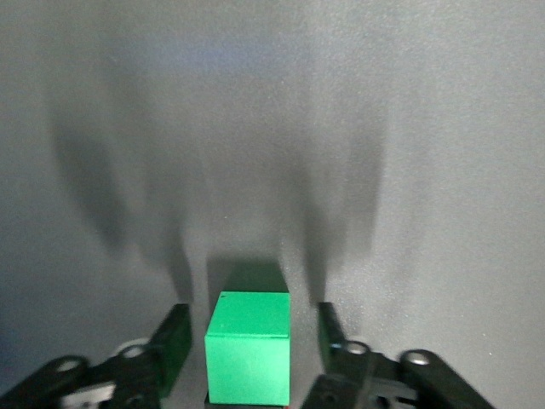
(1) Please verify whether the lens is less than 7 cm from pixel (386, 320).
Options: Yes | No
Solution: No
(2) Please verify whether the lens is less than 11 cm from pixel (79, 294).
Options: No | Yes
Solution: No
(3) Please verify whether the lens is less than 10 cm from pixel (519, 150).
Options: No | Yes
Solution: No
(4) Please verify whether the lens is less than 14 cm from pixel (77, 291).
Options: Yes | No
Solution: No
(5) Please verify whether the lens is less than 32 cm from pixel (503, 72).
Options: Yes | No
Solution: Yes
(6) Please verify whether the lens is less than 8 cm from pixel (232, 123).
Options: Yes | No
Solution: No
